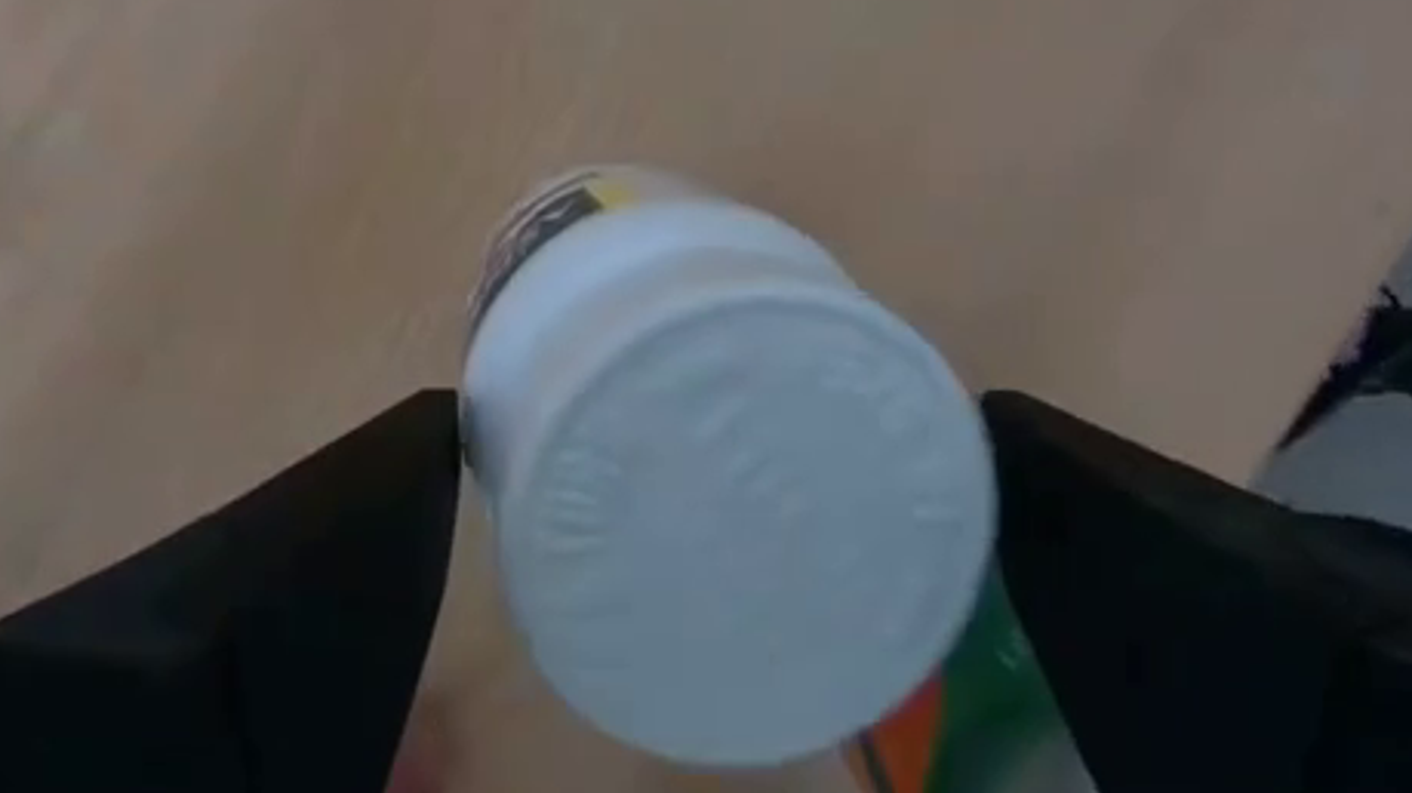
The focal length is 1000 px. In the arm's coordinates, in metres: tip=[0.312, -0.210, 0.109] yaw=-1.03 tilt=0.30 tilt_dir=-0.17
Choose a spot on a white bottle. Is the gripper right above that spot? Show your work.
White bottle: at (727, 428)
Going straight down, the gripper lands at: (732, 441)
Gap right in the picture ≈ -0.008 m
Gap up in the picture ≈ 0.010 m
Picture right, in the arm's axes = (cos(yaw), sin(yaw)) = (cos(-1.03), sin(-1.03)) = (0.515, -0.857)
Picture up, in the arm's axes = (-sin(yaw), cos(yaw)) = (0.857, 0.515)
Move = gap right · picture right + gap up · picture up = -0.008 · (0.515, -0.857) + 0.010 · (0.857, 0.515) = (0.004, 0.012) m
New position = tip + move = (0.312, -0.210) + (0.004, 0.012) = (0.316, -0.198) m
Length of the move = √(0.004² + 0.012²) = 0.013 m
Lined up (within 0.02 m)? 0.013 < 0.02, so yes
